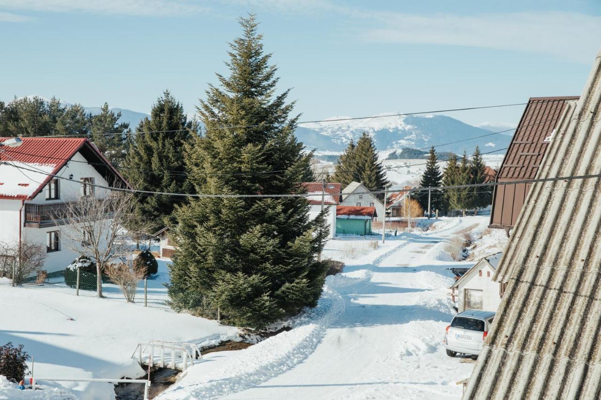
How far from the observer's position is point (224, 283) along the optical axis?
2275 centimetres

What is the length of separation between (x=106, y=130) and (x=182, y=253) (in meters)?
45.0

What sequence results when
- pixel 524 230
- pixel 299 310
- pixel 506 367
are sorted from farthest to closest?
pixel 299 310 → pixel 524 230 → pixel 506 367

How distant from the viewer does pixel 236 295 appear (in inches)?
891

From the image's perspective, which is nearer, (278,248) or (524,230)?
(524,230)

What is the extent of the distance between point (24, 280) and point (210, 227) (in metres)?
10.5

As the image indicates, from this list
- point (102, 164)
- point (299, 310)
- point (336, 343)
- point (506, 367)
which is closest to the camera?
point (506, 367)

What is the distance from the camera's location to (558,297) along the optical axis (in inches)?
181

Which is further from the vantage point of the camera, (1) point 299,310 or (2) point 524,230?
(1) point 299,310

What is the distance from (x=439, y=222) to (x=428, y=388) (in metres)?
66.0

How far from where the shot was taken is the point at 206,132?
25.0 meters

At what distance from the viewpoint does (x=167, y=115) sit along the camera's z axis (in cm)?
4047

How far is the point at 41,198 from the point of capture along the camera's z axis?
30.8 m

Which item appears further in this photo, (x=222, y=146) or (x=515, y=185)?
(x=222, y=146)

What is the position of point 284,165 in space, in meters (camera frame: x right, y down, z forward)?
(-0.74, -1.58, 24.72)

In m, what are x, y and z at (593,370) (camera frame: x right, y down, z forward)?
(2.23, 1.30, 4.14)

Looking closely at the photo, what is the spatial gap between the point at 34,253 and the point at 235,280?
12.3 m

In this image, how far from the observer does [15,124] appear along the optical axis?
191 ft

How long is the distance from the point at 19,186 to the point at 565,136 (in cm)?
3027

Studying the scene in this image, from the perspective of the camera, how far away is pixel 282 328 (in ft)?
79.7

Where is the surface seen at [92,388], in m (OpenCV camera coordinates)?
(-6.07, 5.51, 15.84)

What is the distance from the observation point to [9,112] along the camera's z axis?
60.0 meters

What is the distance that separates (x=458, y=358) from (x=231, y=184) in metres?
11.6
